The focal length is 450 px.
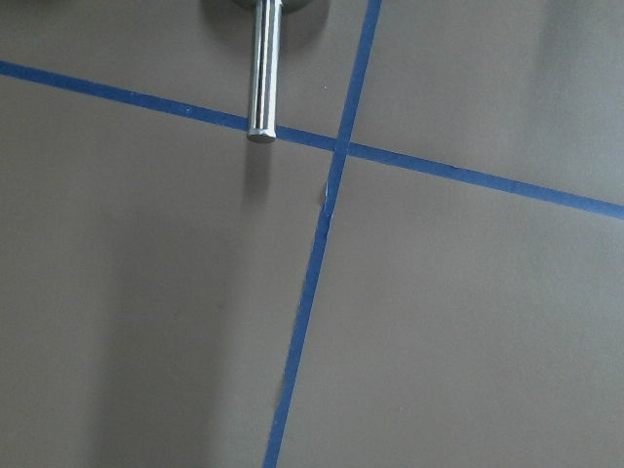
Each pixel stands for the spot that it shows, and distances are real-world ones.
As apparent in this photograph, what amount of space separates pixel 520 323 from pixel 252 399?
0.704ft

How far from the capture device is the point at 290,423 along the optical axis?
34.2cm

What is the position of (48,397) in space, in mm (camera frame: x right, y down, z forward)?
(-196, 122, 332)

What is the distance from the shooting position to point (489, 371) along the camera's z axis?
13.77 inches

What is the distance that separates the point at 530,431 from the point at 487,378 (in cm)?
5.5

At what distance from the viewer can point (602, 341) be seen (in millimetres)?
354

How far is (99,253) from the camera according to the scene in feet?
1.095

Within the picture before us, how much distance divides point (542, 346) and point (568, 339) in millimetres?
22

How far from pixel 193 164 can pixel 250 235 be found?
2.67 inches

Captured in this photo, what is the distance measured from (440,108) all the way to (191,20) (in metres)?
0.199

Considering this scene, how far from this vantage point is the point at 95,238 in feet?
1.094

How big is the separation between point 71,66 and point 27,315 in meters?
0.186

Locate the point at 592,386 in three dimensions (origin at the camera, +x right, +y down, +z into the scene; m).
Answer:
(0.220, 0.121, 0.354)

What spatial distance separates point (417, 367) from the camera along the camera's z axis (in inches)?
13.65

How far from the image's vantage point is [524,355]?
351 millimetres

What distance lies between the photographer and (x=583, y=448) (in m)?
0.354

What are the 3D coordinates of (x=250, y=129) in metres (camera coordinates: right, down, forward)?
(-0.040, -0.065, 0.284)

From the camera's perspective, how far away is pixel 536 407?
352mm
